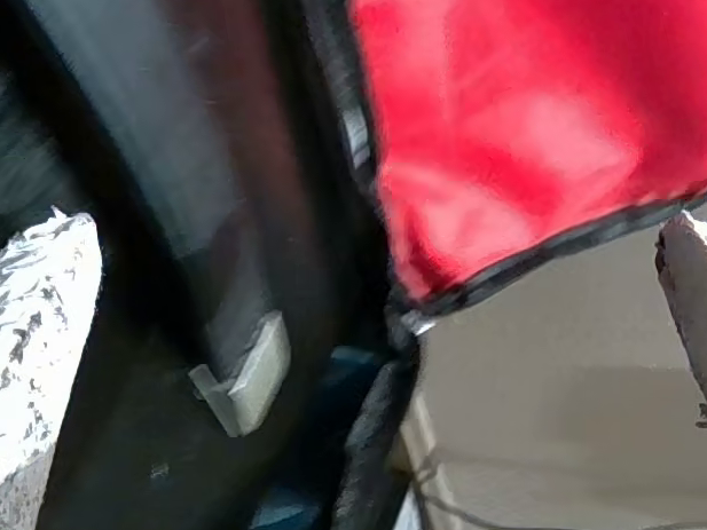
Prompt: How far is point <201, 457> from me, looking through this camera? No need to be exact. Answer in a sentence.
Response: It's about 20 centimeters away.

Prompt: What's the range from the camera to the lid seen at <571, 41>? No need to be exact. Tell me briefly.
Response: Looks like 27 centimeters.

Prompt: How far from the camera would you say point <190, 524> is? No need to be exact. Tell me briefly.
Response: Looks like 20 centimeters.

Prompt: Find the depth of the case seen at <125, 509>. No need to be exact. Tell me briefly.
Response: Estimated at 18 centimeters.

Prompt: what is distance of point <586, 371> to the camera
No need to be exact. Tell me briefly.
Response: Around 49 centimeters.

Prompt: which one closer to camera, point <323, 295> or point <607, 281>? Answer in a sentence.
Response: Point <323, 295> is closer.

